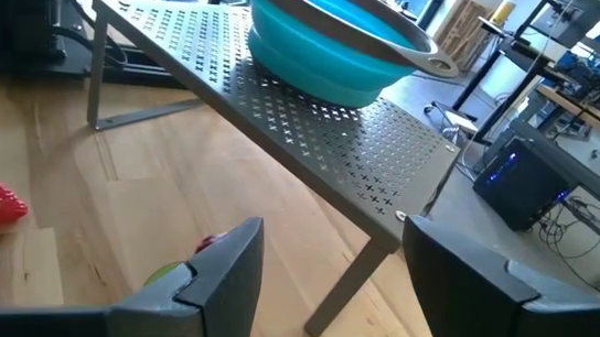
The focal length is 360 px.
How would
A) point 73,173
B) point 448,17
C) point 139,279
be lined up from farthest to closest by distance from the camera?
point 448,17, point 73,173, point 139,279

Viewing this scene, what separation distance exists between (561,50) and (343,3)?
3322 millimetres

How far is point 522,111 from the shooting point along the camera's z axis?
288.0 cm

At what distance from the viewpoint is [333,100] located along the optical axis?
31.0 cm

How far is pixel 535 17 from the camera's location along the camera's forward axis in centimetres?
273.3

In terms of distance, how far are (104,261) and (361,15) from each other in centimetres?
35.7

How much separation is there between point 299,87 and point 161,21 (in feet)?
0.457

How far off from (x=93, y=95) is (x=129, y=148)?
0.203ft

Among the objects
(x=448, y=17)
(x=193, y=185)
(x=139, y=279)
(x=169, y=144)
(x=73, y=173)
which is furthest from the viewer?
(x=448, y=17)

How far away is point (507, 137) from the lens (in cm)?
271.8

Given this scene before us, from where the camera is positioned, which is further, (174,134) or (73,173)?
(174,134)

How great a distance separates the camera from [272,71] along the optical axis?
0.306 m

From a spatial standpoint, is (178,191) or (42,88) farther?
(42,88)

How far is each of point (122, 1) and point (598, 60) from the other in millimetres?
3699

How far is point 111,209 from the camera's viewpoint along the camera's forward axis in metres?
0.313

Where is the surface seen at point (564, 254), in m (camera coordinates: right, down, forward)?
(1.938, 0.636, 2.565)

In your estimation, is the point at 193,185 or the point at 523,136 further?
the point at 523,136

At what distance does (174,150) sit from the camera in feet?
1.325

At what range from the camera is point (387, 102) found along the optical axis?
15.83 inches

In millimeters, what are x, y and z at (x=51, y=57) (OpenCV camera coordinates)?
(-278, -124, 399)

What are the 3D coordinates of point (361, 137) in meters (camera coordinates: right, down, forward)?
(0.053, -0.027, 0.308)

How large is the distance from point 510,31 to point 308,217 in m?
3.323

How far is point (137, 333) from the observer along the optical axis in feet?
0.129
